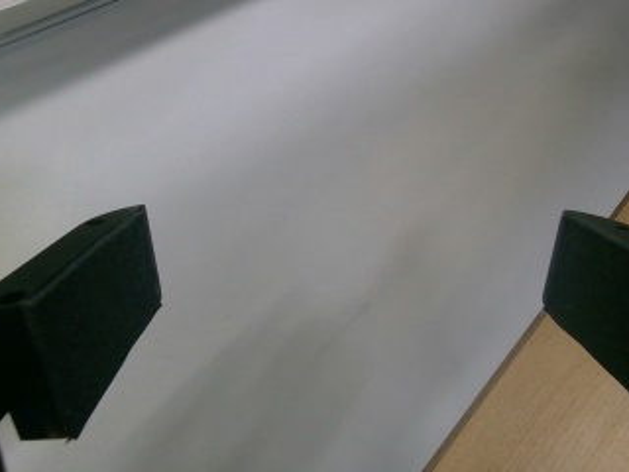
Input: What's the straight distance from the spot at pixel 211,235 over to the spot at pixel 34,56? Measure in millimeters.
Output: ~131 millimeters
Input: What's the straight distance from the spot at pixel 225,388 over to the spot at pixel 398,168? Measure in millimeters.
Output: ~110 millimeters
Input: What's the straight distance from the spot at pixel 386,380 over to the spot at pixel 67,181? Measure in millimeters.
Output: ~139 millimeters
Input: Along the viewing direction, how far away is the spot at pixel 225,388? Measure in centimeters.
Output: ~13.1 centimeters
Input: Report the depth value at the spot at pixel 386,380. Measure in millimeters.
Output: ~135 millimeters
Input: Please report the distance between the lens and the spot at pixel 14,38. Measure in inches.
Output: ~7.9 inches
